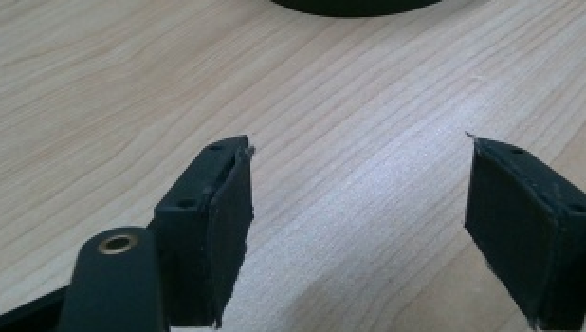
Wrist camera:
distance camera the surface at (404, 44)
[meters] The surface at (404, 44) sits about 0.18 m away.
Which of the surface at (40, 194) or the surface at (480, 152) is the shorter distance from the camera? The surface at (480, 152), I think.
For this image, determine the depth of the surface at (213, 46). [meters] It's about 0.20 m away.
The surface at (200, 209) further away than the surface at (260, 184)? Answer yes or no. No
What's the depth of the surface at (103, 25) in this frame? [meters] Estimated at 0.22 m.
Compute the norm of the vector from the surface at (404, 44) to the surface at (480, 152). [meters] Just about 0.10 m.
